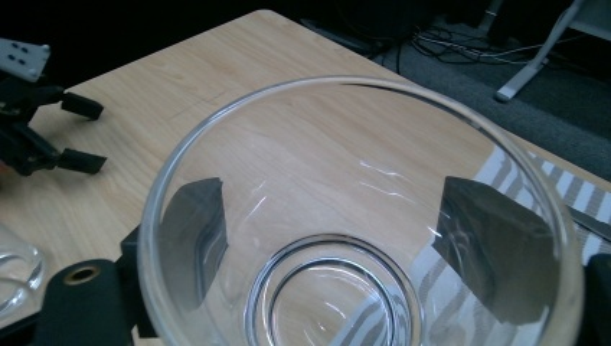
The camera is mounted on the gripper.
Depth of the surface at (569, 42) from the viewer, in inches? Around 66.6 in.
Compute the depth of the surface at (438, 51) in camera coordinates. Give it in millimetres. Around 1767 mm.
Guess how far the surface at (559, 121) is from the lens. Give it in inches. Somewhere near 56.7 in.
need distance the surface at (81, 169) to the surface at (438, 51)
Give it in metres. I'd say 1.881 m.
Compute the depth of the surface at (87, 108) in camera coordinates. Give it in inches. 15.1 in from the camera.
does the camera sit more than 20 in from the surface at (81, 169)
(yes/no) no
